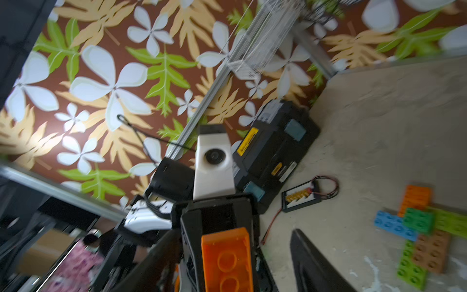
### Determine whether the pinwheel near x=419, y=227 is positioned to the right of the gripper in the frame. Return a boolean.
true

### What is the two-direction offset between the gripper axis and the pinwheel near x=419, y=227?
right 12.2 in; down 5.9 in

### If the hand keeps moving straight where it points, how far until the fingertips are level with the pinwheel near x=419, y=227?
~5.0 in

